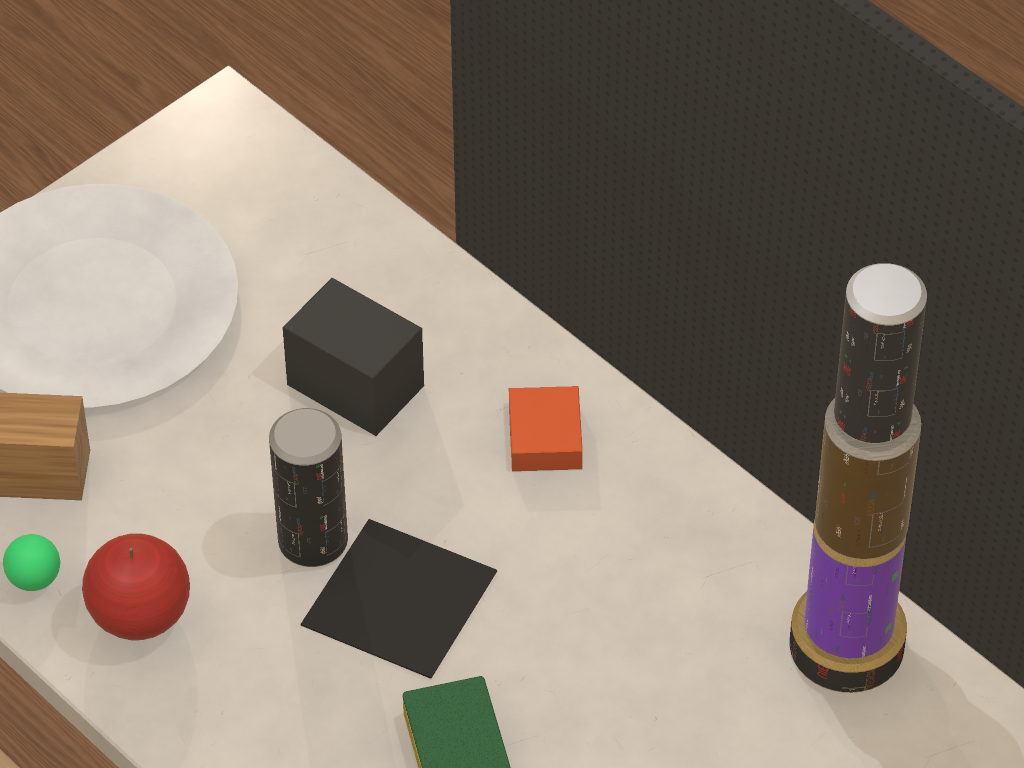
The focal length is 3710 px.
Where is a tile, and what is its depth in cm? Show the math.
Pixel: (399, 598)
Opposite edges: (335, 571), (464, 624)
Apparent size = √((464 − 335)² + (624 − 571)²) = 139 px
Actual size ≈ 10.9 cm
Distance = focal length × actual size ÷ apparent size = 3710 × 10.9 ÷ 139 = 290.9 cm
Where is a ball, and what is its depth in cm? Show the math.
Pixel: (31, 562)
Opposite edges: (31, 534), (31, 590)
Apparent size = 590 − 534 = 56 px
Actual size ≈ 4.2 cm
Distance = focal length × actual size ÷ apparent size = 3710 × 4.2 ÷ 56 = 278.2 cm
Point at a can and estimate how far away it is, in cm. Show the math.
Pixel: (865, 490)
Opposite edges: (819, 475), (913, 484)
Apparent size = √((913 − 819)² + (484 − 475)²) = 94 px
Actual size ≈ 6.5 cm
Distance = focal length × actual size ÷ apparent size = 3710 × 6.5 ÷ 94 = 256.5 cm
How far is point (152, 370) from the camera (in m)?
2.913
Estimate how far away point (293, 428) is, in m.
2.719
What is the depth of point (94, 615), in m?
2.732
